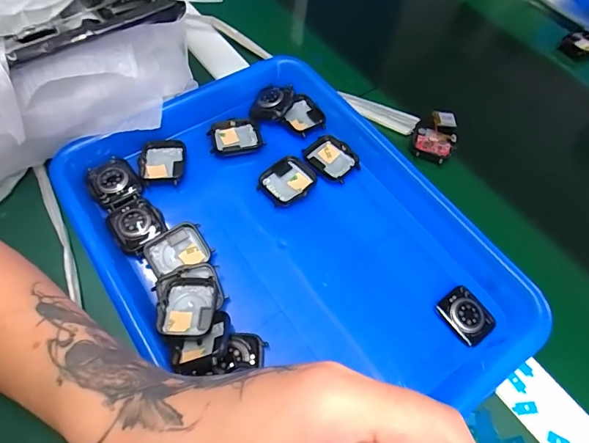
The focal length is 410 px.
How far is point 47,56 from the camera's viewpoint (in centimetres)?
27.5

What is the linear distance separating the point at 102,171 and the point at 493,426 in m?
0.349

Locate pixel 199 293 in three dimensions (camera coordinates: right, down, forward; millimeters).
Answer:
(-68, 51, 292)

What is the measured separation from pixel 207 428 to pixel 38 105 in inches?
11.07

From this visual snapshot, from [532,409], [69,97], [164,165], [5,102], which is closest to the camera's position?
[5,102]

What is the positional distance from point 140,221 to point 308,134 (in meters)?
0.165

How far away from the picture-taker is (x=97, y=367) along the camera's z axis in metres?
0.164

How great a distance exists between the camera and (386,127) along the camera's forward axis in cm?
40.2

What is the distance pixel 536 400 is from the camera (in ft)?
0.924

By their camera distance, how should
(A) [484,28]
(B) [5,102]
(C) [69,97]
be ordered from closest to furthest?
(B) [5,102]
(C) [69,97]
(A) [484,28]

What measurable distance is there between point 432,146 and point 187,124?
22.8 cm

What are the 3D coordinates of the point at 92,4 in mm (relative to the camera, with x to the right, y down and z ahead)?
(-137, -147, 277)

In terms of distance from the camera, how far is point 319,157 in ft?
1.214

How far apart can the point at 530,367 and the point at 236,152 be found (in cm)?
28.5

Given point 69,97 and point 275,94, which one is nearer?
point 69,97

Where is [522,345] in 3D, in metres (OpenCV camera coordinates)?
(0.153, 0.083, 0.274)

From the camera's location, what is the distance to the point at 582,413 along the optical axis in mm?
280

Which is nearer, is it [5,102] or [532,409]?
[5,102]

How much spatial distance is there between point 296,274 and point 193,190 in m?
0.121

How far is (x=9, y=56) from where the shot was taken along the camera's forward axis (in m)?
0.264

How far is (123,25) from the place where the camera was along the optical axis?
0.925ft

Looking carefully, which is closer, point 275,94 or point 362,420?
point 362,420

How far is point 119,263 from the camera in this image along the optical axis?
311mm
